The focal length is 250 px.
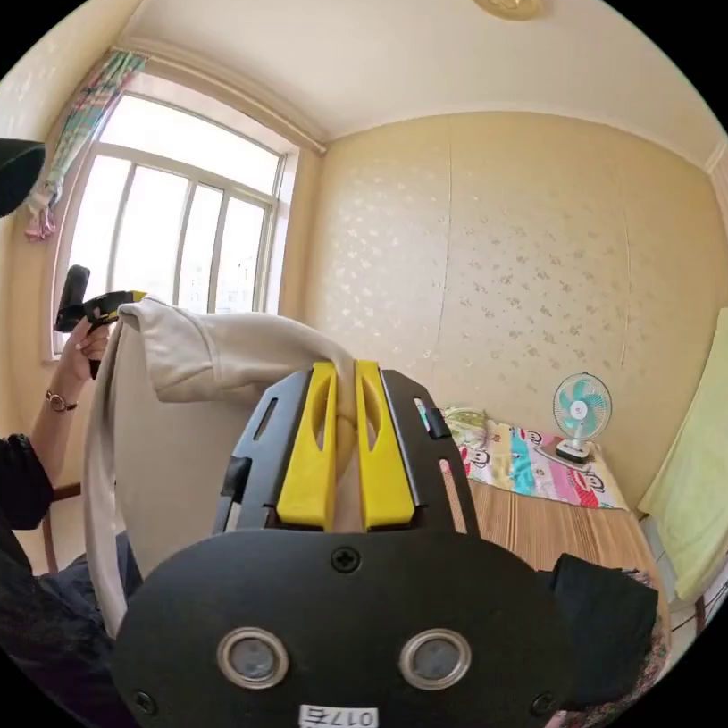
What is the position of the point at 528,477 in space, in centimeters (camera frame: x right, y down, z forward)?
(72.5, 48.3, 89.6)

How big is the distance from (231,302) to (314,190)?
1306 mm

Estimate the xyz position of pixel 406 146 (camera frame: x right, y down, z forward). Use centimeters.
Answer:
(37.8, -172.2, 153.7)

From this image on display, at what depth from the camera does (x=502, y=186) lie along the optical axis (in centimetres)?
127.4

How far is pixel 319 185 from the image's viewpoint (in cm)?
198.5

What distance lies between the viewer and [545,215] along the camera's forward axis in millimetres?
1177

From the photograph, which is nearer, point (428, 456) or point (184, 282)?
point (428, 456)

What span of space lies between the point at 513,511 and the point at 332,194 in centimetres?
248.8

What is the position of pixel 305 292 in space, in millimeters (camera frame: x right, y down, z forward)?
(-531, -654, 2180)

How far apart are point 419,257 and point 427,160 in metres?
0.80

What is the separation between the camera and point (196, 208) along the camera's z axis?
53.46 inches

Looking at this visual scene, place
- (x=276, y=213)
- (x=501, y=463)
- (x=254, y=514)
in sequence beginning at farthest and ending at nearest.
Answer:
(x=276, y=213)
(x=501, y=463)
(x=254, y=514)

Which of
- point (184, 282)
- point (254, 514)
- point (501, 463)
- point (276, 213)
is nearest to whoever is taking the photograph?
point (254, 514)

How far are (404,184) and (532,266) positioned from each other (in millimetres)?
1091

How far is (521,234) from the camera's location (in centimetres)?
127.8

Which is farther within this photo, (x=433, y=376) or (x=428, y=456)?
(x=433, y=376)

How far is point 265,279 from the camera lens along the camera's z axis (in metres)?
1.99

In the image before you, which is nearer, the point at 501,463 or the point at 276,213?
the point at 501,463

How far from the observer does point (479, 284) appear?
146.4 cm

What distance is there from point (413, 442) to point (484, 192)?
6.208 feet

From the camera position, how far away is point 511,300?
4.514 feet

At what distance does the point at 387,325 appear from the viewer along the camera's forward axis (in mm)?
1822

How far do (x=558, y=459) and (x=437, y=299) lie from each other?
3.959 ft
